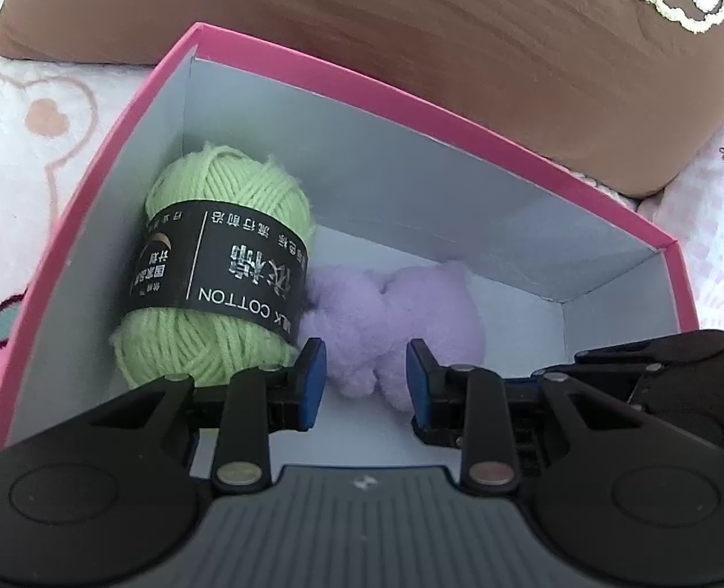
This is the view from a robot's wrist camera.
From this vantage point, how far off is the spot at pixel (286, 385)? Around 10.7 cm
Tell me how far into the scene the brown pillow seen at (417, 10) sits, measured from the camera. Around 22.0 cm
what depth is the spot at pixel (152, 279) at Around 13.0 cm
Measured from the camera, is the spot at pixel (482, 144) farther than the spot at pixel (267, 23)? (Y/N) N
